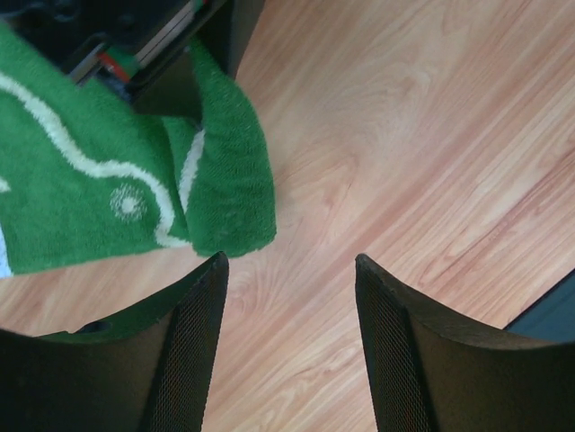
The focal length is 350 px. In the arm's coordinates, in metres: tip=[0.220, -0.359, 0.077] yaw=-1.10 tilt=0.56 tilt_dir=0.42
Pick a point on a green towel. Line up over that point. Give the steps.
Green towel: pixel (102, 180)
Spot straight below the gripper: (288, 220)
Offset right in the picture ~ -0.098 m
Offset up in the picture ~ 0.028 m
Picture right, in the arm's axes = (cos(yaw), sin(yaw)) = (cos(-1.10), sin(-1.10)) = (0.454, -0.891)
Picture up, in the arm's axes = (-sin(yaw), cos(yaw)) = (0.891, 0.454)
Move = offset right * picture right + offset up * picture up = -0.098 * (0.454, -0.891) + 0.028 * (0.891, 0.454) = (-0.020, 0.100) m
Goal = tip + move = (0.220, -0.359) + (-0.020, 0.100) = (0.200, -0.259) m
Distance to move = sqrt((-0.020)**2 + 0.100**2) = 0.102 m
Already lined up (within 0.02 m)? 0.102 >= 0.02, so no
